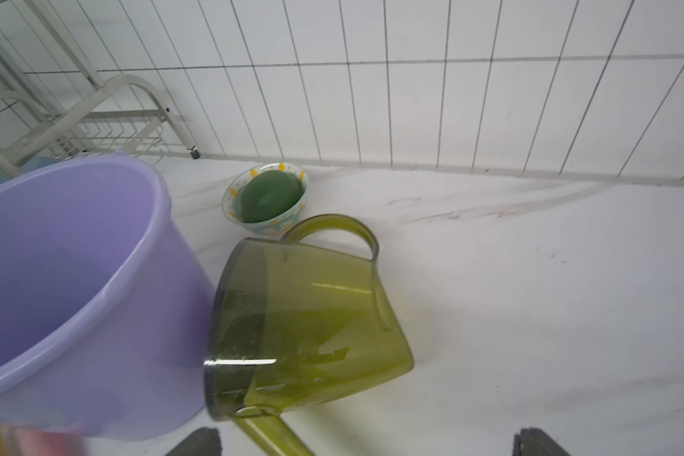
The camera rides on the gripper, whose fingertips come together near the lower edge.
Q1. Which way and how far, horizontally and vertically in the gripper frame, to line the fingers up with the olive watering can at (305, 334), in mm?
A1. left: 55 mm / down: 71 mm

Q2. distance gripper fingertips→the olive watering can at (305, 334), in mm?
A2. roughly 168 mm

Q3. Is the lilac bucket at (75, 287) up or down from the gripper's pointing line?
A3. down

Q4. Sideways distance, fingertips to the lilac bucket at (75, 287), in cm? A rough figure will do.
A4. left: 31 cm

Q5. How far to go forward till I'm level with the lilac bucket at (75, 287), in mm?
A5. roughly 215 mm

